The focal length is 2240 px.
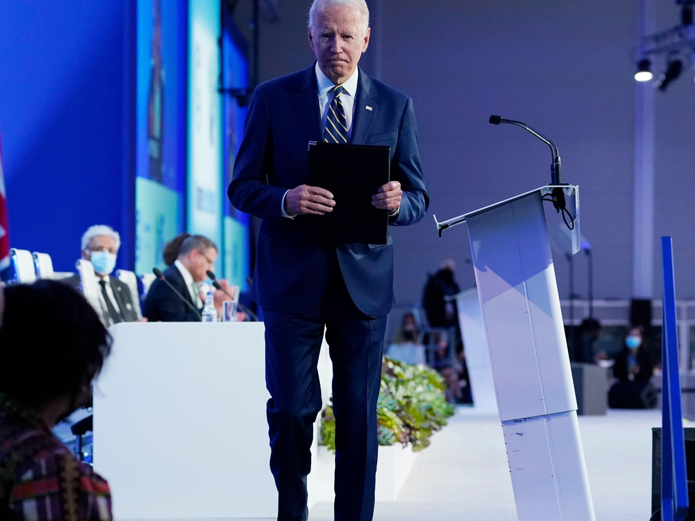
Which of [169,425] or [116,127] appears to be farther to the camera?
[116,127]

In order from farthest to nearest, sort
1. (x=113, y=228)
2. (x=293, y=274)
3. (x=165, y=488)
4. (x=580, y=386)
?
(x=580, y=386) > (x=113, y=228) > (x=165, y=488) > (x=293, y=274)

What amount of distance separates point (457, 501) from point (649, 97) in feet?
80.1

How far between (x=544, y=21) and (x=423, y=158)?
274cm

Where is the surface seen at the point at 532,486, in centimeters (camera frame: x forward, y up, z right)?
(526, -53, 44)

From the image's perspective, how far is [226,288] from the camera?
11550mm

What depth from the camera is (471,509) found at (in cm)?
820

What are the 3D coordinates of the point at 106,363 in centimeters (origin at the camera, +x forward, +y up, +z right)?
(597, -27, -64)

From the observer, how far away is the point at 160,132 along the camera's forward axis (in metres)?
18.1

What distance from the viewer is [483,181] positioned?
106 feet

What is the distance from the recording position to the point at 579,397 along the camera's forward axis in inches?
791

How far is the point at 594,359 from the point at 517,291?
21.9 m

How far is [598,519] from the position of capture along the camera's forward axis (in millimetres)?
7668

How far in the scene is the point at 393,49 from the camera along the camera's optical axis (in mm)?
32715

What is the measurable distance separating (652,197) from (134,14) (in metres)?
17.3

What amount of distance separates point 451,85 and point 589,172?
2386 mm

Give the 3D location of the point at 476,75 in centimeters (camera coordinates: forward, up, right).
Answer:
(3269, 270, 189)

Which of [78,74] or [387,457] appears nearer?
[387,457]

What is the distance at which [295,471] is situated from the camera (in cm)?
518

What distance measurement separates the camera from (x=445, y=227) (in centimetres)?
519

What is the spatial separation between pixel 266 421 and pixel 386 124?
2632 mm

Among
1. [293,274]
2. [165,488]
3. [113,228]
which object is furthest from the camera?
[113,228]

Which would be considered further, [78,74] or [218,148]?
[218,148]
